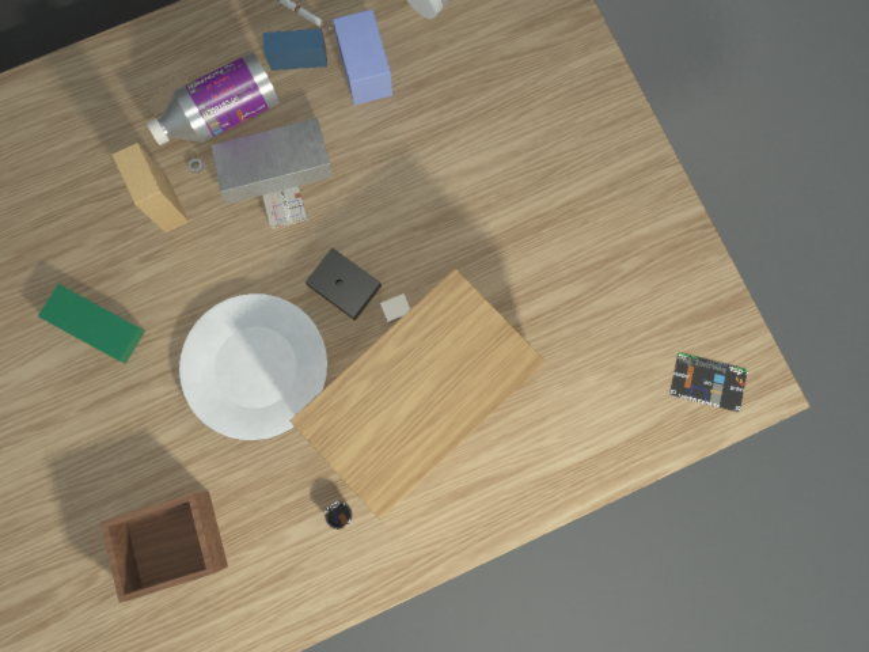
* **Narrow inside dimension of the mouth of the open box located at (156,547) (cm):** 7
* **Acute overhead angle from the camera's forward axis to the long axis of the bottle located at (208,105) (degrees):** 57
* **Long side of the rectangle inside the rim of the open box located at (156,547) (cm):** 9
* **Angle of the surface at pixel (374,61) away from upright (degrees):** 90
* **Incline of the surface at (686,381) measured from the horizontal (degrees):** 0
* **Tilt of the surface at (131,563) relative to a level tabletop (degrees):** 88
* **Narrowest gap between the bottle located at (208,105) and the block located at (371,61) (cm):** 9
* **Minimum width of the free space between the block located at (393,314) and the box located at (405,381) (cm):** 1
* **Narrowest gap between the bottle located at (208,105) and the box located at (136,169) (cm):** 3
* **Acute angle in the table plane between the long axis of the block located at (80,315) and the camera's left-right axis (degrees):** 28
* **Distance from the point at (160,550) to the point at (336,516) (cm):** 20
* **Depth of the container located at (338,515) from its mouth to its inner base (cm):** 2
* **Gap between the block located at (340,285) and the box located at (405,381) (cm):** 5
